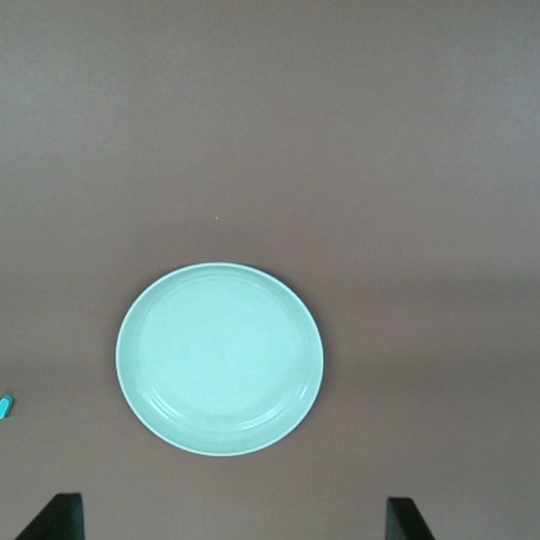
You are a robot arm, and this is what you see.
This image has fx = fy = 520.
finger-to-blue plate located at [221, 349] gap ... 35.0 cm
